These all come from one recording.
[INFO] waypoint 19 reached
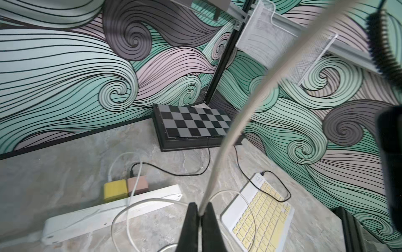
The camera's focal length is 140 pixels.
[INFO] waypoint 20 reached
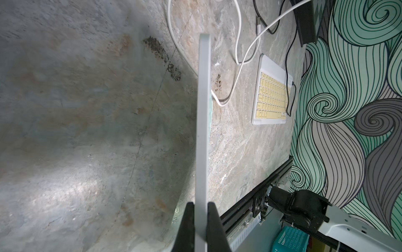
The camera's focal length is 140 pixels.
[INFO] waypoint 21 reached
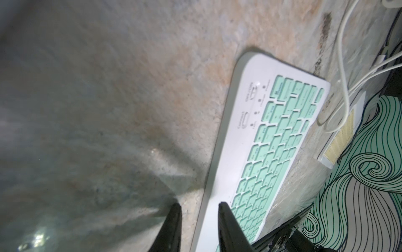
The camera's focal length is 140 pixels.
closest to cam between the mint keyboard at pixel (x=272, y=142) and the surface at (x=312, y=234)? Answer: the mint keyboard at pixel (x=272, y=142)
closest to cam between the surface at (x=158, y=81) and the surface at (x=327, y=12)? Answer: the surface at (x=158, y=81)
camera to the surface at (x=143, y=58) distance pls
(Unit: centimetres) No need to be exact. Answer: 5 cm
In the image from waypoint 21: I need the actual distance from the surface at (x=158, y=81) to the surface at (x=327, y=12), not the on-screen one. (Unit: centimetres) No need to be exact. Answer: 14 cm
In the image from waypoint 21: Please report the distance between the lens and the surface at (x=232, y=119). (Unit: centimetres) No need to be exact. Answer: 9 cm
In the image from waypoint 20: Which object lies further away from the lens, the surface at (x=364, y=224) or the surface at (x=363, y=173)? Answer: the surface at (x=363, y=173)
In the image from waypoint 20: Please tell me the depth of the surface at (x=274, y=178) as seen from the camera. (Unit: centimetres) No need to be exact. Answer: 51 cm
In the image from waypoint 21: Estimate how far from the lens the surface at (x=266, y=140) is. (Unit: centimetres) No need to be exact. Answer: 12 cm
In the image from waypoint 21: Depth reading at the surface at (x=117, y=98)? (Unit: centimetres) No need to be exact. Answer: 5 cm
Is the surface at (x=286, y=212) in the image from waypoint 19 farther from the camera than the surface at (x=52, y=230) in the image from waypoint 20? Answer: yes
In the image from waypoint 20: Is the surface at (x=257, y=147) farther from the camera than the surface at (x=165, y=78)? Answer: yes
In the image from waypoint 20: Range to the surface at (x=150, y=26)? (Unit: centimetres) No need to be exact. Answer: 15 cm
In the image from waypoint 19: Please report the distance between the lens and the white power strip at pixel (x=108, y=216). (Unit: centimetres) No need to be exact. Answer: 25 cm
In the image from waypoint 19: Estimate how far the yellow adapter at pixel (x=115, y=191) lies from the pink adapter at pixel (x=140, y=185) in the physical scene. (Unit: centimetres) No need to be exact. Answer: 5 cm
